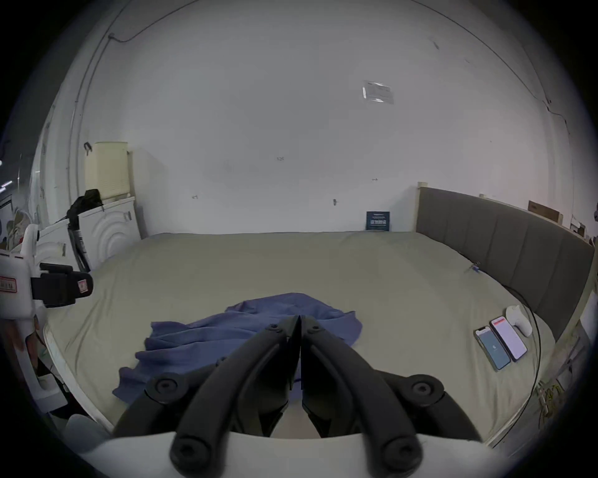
Operator: For point (208,197) and point (316,280), how much farther from the camera is the first in metres? A rough figure will do. Just the number.
Robot: 0.54
Operator: How far back from the lens is point (338,189) in metres? A rough figure will do. Just the number.
Robot: 1.08
Operator: Estimate the camera's range to point (387,108). I need it in metres. A rough figure will do. Just the number.
Robot: 0.87
Operator: How far are point (316,280) and point (233,123) from each other in metres? A rough figure will do. Just the number.
Robot: 1.08
Operator: Estimate depth: point (245,185). I need it in metres. A rough figure will do. Just the number.
Robot: 1.08
Operator: Need depth of point (373,122) from the camera. I need it in metres. A rough figure will do. Just the number.
Robot: 0.92
Operator: What distance is point (233,123) from the camera at in metres? A rough figure will do. Just the number.
Robot: 0.94
